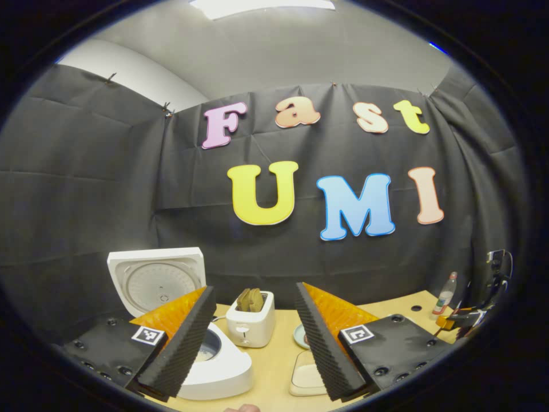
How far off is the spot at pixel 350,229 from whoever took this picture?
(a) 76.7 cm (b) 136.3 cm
(a) 76.7 cm
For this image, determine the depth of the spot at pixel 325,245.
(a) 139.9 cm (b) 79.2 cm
(b) 79.2 cm
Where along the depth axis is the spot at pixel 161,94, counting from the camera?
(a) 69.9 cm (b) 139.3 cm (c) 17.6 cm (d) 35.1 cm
(b) 139.3 cm
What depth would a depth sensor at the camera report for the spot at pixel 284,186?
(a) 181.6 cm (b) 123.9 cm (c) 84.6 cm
(c) 84.6 cm
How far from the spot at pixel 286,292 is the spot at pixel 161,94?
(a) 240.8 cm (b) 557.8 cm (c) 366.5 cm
(a) 240.8 cm
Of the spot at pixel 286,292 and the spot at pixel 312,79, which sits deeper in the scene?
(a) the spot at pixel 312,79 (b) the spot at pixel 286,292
(a) the spot at pixel 312,79
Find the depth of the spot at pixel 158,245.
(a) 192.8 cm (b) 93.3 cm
(b) 93.3 cm
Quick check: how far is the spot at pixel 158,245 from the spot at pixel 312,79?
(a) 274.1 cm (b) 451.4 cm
(a) 274.1 cm
